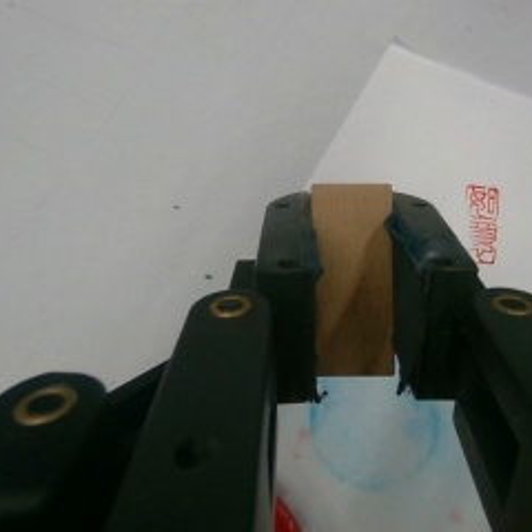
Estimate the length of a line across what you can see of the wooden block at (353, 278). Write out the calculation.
True size ≈ 4.0 cm
Edge pixels: (352, 184), (354, 373)
Size in pixels = √((354 - 352)² + (373 - 184)²) = 189 px
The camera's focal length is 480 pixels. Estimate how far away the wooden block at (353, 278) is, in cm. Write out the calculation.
Depth = focal length · true size / size in pixels = 480 · 4.0 / 189 = 10.2 cm
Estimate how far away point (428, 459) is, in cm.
16.6
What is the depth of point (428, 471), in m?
0.165
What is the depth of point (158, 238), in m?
0.195
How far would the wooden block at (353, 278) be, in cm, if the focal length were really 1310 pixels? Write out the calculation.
Depth = focal length · true size / size in pixels = 1310 · 4.0 / 189 = 27.7 cm
